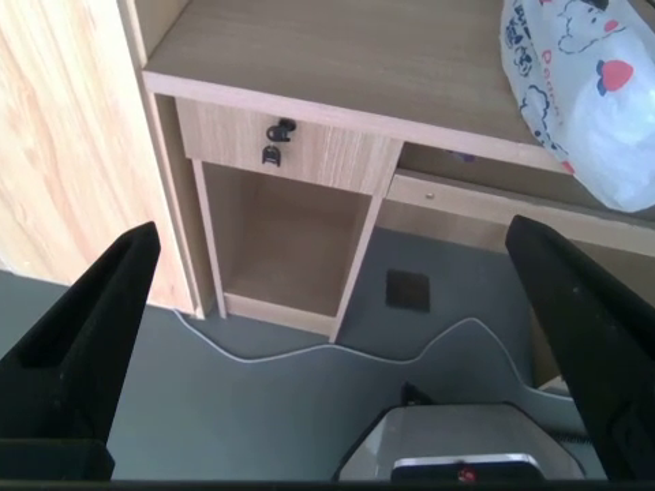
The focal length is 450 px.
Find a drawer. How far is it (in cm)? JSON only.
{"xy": [333, 157], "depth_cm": 55.5}
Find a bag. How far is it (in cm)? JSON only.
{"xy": [606, 93], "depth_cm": 37.4}
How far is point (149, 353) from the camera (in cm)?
101.1
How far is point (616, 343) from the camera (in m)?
0.09
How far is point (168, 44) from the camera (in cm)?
52.8
